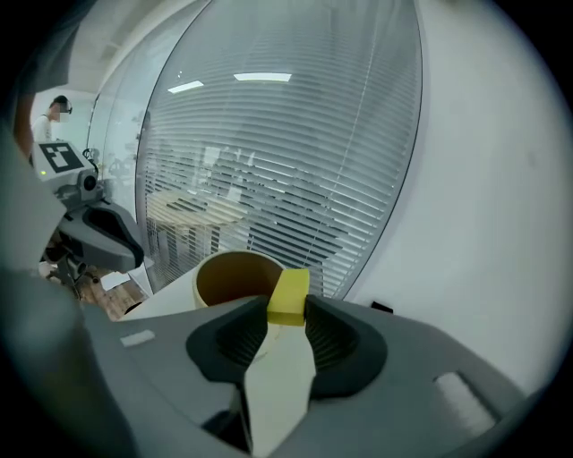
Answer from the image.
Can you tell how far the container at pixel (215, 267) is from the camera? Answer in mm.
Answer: 245 mm
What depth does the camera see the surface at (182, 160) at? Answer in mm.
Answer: 401 mm
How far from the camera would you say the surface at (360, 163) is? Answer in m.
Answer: 0.301 m
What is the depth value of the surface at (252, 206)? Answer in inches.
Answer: 15.6 in
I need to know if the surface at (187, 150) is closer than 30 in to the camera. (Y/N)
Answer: Y
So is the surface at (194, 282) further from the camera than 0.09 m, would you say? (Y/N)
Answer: Y
